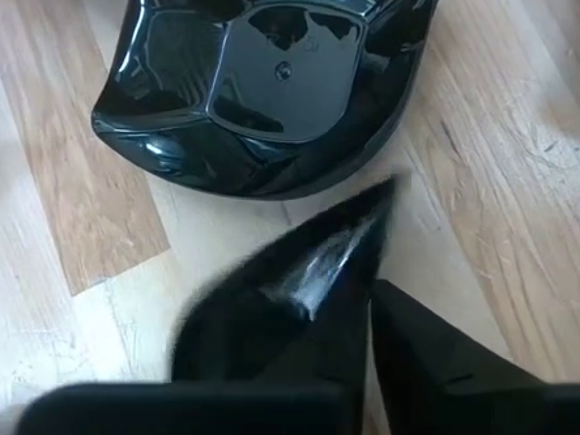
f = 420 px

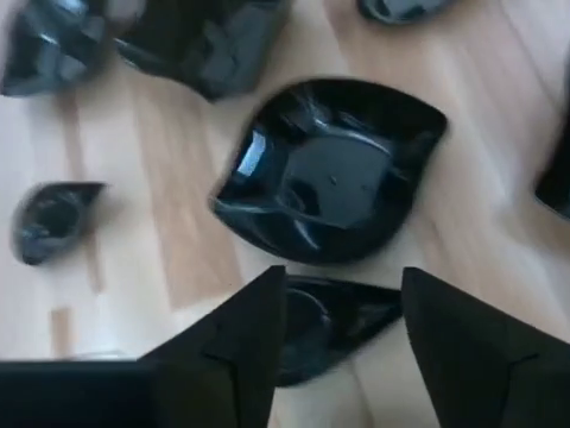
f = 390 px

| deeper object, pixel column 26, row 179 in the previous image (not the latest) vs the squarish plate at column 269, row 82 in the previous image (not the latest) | pixel column 26, row 179 in the previous image (not the latest) |
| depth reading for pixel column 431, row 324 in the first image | 0.075 m |
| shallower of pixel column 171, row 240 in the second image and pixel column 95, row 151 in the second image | pixel column 171, row 240 in the second image |
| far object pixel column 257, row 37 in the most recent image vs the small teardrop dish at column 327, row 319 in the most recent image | pixel column 257, row 37 in the most recent image |
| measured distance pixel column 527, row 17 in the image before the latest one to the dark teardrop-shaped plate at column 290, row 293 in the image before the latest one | 0.102 m |
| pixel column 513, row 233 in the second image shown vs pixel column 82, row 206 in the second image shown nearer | pixel column 513, row 233 in the second image shown |
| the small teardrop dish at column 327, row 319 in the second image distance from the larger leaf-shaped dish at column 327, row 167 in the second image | 0.066 m |
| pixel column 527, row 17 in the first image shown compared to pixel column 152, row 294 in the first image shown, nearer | pixel column 527, row 17 in the first image shown |
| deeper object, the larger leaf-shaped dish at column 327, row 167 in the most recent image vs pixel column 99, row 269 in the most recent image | pixel column 99, row 269 in the most recent image |
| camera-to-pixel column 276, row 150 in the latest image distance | 0.176 m |
